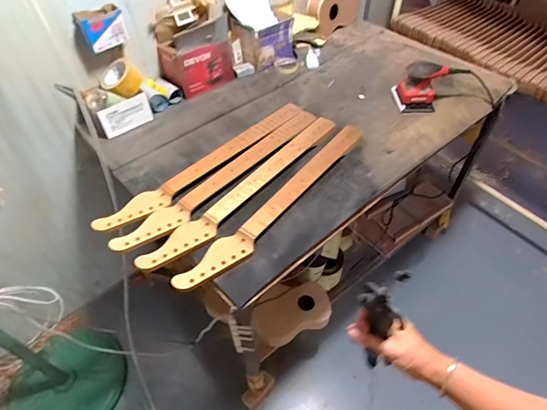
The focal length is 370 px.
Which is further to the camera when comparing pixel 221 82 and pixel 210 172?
pixel 221 82

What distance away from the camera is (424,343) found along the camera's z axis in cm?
53.7

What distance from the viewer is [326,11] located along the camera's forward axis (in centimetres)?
133.9

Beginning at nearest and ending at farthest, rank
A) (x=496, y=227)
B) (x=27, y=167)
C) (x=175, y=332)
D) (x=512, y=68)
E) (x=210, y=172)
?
(x=210, y=172) → (x=27, y=167) → (x=175, y=332) → (x=512, y=68) → (x=496, y=227)

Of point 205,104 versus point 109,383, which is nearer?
point 205,104

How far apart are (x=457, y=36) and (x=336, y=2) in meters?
0.547

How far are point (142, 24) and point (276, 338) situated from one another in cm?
105.4

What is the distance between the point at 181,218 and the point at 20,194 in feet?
2.060

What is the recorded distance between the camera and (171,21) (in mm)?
1079

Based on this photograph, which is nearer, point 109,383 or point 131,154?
point 131,154

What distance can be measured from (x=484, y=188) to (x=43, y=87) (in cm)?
181.5

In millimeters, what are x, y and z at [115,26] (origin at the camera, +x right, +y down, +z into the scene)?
(-419, -473, 972)

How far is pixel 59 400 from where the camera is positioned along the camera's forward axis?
134.9cm

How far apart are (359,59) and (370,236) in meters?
0.717

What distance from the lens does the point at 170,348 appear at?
4.273 ft

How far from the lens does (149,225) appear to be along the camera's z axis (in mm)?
839

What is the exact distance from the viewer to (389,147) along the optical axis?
3.498 feet

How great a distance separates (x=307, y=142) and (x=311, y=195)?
16.7 cm

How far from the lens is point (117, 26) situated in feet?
3.198

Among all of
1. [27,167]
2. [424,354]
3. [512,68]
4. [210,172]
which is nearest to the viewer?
[424,354]

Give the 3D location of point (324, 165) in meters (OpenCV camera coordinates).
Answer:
(0.133, -0.104, 0.953)

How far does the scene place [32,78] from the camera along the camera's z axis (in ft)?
3.155

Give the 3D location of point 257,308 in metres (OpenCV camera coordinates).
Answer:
(-0.053, 0.345, 1.239)
